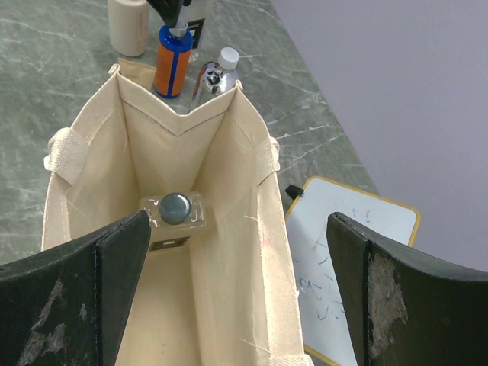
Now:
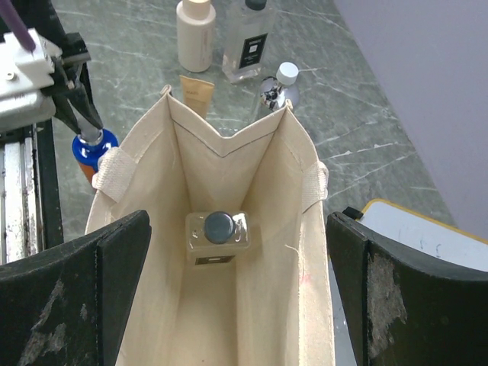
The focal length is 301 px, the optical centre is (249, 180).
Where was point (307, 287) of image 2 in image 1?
[268, 250]
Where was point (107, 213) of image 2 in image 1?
[63, 197]
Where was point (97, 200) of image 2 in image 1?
[53, 183]
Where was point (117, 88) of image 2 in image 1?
[42, 72]
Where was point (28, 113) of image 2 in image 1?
moved
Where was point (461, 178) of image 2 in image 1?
[382, 154]
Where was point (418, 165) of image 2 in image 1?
[347, 145]
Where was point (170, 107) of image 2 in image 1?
[120, 87]
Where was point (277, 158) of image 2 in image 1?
[228, 138]
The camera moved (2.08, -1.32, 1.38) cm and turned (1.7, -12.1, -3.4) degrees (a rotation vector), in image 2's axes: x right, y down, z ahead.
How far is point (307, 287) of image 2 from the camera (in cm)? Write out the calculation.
In image 1: (268, 250)
Lens distortion: small
Corrected for the turn = (268, 250) rotated by (-1.7, 12.1, 3.4) degrees = (329, 265)
Disparity in x = 329 − 307 = 22 px
Pixels from centre = 329 − 249 = 80 px
Depth = (focal length × move right − pixels from centre × move ahead) ÷ disparity = (301 × 2.08 − 80 × 1.38) ÷ 22 = (626.08 − 110.4) ÷ 22 = 515.68 ÷ 22 = 23.4 cm
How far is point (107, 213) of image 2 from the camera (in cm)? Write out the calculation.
In image 1: (63, 197)
Lens distortion: small
Corrected for the turn = (63, 197) rotated by (-1.7, 12.1, 3.4) degrees = (141, 196)
Disparity in x = 141 − 107 = 34 px
Pixels from centre = 141 − 249 = -108 px
Depth = (focal length × move right − pixels from centre × move ahead) ÷ disparity = (301 × 2.08 − (-108) × 1.38) ÷ 34 = (626.08 − (-149.04)) ÷ 34 = 775.12 ÷ 34 = 22.8 cm
